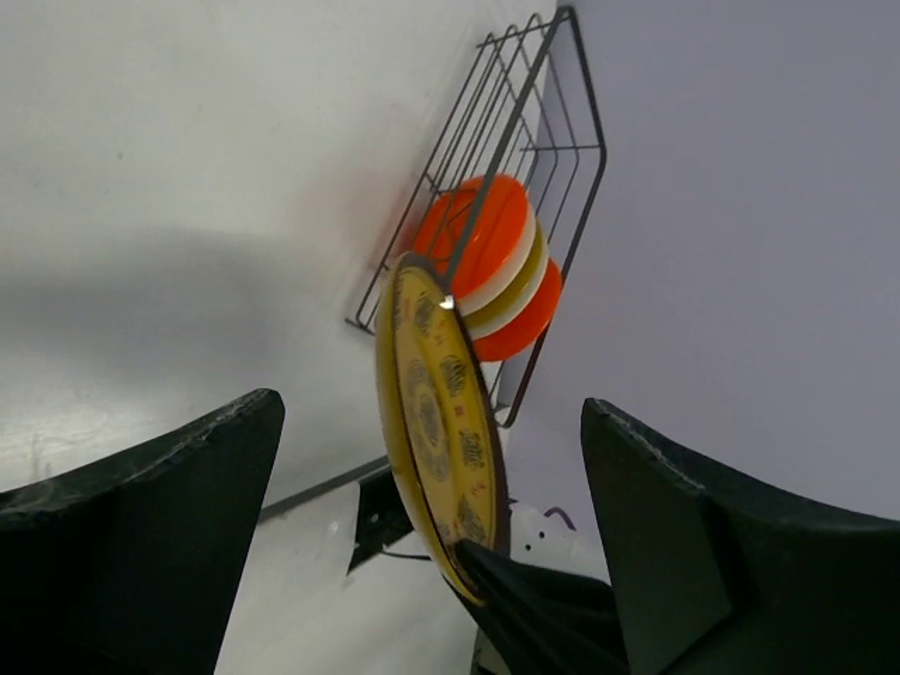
Depth-wise, along the approach, the rack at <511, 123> lies in front of the fingers by 40.7 cm.
Depth-wise, along the approach, the yellow patterned plate at <442, 439> lies in front of the fingers by 5.4 cm.
Measured left/right from the fingertips, the rack sits 6.0 cm to the right.
The left/right gap between the gripper fingers and the yellow patterned plate at <442, 439> measures 0.2 cm to the right.
